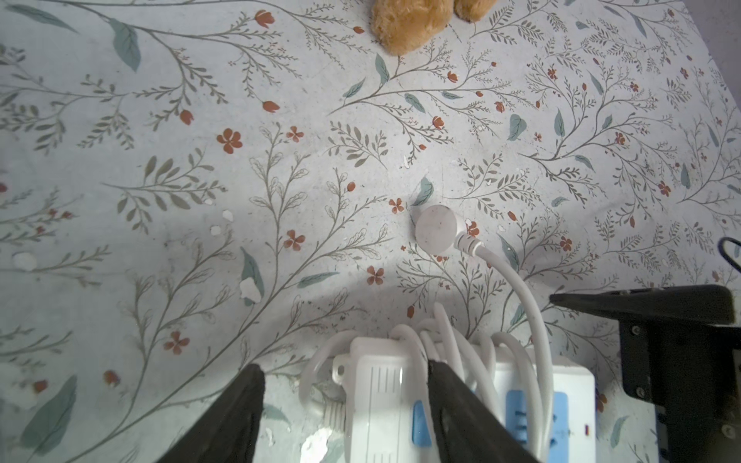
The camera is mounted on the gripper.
(1) To focus on the power strip instead of the plug, should a photographer set the lens nearer or farther?
(A) farther
(B) nearer
Solution: (B)
(2) In a depth image where larger numbers mean farther from the camera, which would have the smaller value, the power strip or the plug?
(A) the power strip
(B) the plug
Solution: (A)
